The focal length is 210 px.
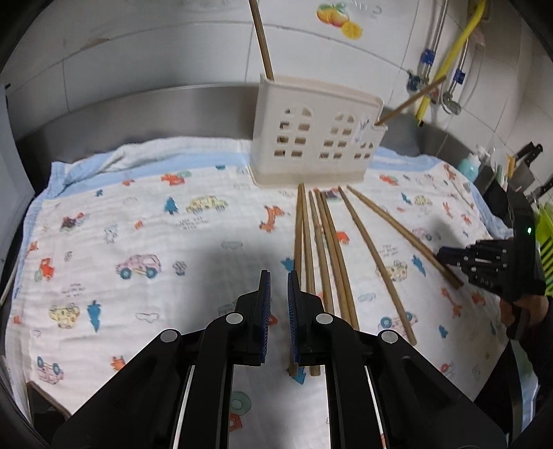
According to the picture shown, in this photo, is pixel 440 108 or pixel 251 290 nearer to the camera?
pixel 251 290

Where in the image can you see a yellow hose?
[452, 51]

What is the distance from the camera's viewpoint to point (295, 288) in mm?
102

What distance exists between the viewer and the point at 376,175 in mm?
377

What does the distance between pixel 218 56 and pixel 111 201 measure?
0.880 feet

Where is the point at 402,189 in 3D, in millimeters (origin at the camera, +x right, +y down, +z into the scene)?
(243, -67, 362)

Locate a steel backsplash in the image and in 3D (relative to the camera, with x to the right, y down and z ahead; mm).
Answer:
(138, 110), at (-215, -173, 240)

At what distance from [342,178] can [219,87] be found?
0.782ft

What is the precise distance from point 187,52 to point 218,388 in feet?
1.234

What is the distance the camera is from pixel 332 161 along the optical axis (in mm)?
285

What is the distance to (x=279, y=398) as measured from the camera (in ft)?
0.408

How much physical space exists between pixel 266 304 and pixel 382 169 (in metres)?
0.412

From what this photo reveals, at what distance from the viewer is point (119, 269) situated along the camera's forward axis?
168mm

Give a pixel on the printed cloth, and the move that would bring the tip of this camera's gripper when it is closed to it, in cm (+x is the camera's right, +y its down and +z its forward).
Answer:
(155, 221), offset (-14.2, -3.7, 8.7)

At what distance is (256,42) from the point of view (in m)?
0.244

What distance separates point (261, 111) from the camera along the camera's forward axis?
0.226 metres

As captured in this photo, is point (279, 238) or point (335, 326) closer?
point (335, 326)

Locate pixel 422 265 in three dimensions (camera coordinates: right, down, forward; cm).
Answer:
(19.4, 5.7, 23.6)

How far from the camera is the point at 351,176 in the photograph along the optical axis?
0.324m

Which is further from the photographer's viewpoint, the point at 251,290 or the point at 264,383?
the point at 251,290

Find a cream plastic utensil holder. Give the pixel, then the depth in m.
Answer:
[314, 134], 0.243 m
